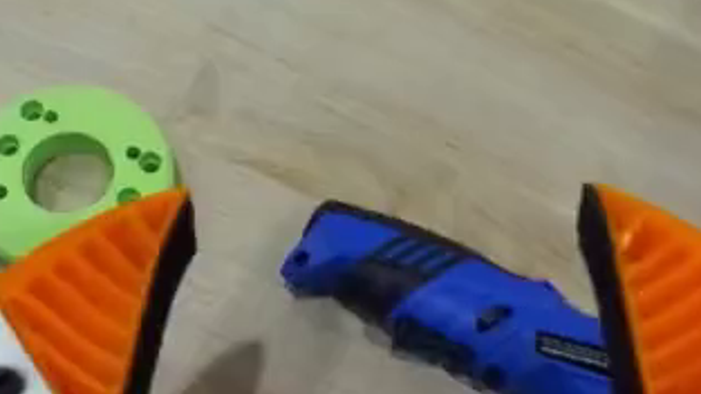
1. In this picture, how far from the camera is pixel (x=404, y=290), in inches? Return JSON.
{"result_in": 13.6}
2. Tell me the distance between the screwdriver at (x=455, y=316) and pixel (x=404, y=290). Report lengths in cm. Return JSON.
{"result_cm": 2.4}
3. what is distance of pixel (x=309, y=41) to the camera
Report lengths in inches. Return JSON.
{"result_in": 16.8}
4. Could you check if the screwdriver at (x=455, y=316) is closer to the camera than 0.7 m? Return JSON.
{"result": true}
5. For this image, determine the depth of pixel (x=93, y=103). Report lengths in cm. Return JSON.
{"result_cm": 37.2}
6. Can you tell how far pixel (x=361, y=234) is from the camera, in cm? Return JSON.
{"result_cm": 35.4}
